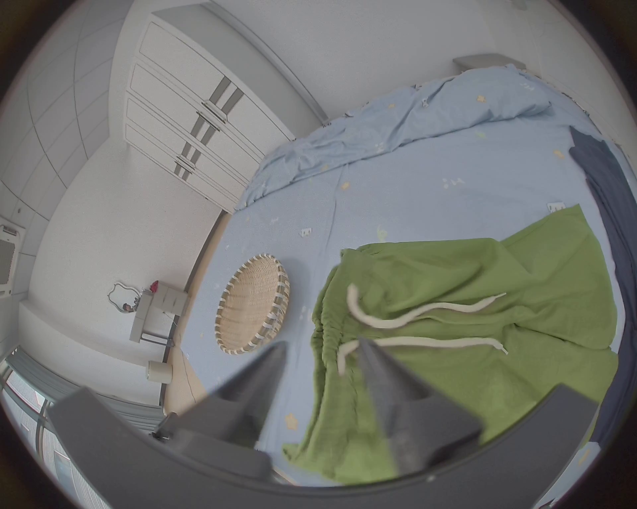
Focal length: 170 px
how much deeper in the frame is the spot at pixel (383, 106) than the spot at pixel (296, 295)
Answer: ~8.4 centimetres
camera to the spot at pixel (398, 249) longer than camera to the spot at pixel (163, 309)? Yes or no?
Answer: no
I'd like the distance from the camera to the spot at pixel (242, 171).
Answer: ~143.4 centimetres
Find the depth of the spot at pixel (289, 271).
Answer: ~47.8 centimetres
How much distance separates the camera from the spot at pixel (444, 276)?
Answer: ~21.6 centimetres
So how far is the spot at pixel (444, 276) from the spot at pixel (296, 295)?
Answer: ~31.9 centimetres
what's the real distance the spot at pixel (289, 271) to the spot at pixel (398, 249)
Answer: ~29.8 centimetres
